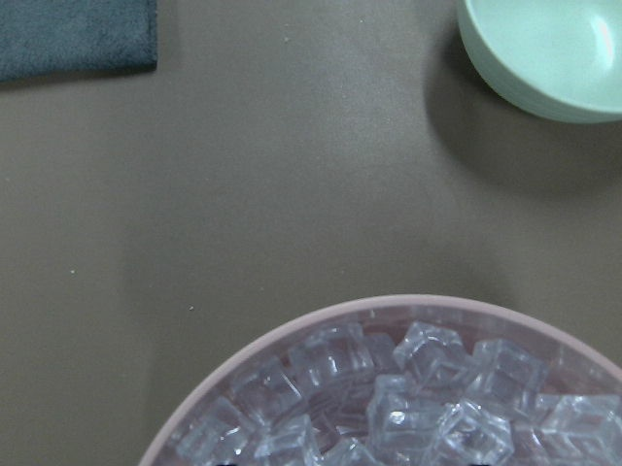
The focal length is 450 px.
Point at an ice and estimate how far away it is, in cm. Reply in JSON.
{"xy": [508, 382], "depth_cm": 16.8}
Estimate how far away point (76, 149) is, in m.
0.26
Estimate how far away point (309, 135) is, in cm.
25.9
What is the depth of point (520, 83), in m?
0.20
